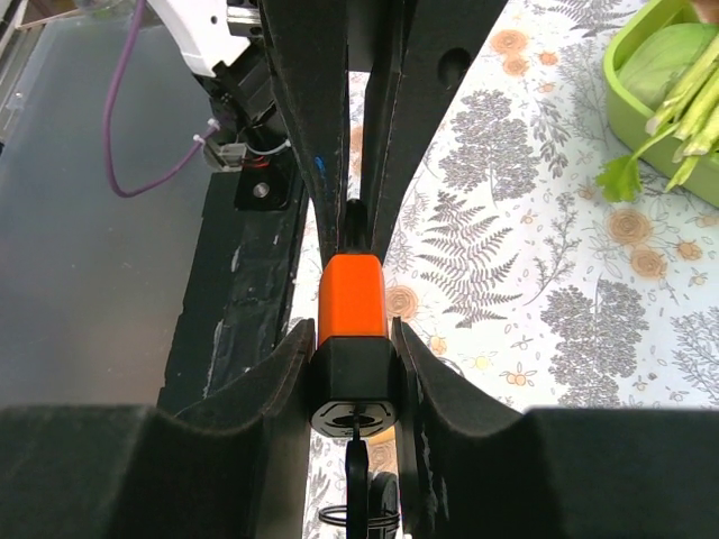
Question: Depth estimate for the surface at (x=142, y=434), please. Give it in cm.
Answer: 3.4 cm

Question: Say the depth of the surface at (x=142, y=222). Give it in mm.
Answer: 557 mm

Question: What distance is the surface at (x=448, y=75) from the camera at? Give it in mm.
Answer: 109 mm

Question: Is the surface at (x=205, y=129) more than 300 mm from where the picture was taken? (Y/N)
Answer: Y

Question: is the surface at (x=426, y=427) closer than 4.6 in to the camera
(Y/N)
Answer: Y

